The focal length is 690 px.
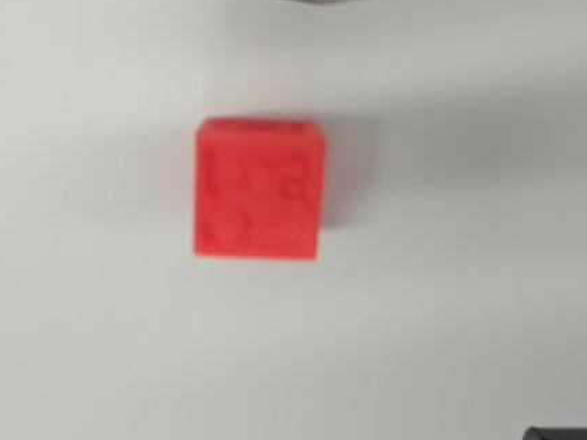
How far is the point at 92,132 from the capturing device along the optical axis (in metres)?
0.337

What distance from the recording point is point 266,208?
11.59 inches

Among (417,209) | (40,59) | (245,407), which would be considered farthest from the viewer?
(245,407)

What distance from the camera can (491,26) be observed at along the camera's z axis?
334mm

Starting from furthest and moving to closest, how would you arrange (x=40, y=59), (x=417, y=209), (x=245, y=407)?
(x=245, y=407) > (x=417, y=209) > (x=40, y=59)

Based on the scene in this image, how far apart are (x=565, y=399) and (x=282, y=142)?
22.0 centimetres

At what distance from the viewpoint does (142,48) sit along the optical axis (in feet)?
1.077

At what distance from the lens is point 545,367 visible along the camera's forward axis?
0.377 meters

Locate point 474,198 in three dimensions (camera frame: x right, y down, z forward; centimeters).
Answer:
(9.0, -1.0, 35.3)

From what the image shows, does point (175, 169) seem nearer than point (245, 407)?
Yes

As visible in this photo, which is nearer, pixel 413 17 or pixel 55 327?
pixel 413 17

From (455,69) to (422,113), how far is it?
0.081 ft

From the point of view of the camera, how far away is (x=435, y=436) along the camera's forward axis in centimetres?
38.5

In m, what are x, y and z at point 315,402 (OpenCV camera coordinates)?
(0.012, 0.100, 0.377)

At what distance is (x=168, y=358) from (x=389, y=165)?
0.154 m

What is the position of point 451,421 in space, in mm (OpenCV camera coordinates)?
(87, 111, 383)

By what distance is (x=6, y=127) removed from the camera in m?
0.334

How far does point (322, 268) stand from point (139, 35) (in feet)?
0.473

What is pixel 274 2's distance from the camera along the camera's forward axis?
1.071ft

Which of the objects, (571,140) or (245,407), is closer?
(571,140)

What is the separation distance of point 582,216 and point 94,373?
26.5 centimetres

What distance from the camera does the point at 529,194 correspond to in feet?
1.160

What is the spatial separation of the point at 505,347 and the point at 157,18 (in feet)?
0.795
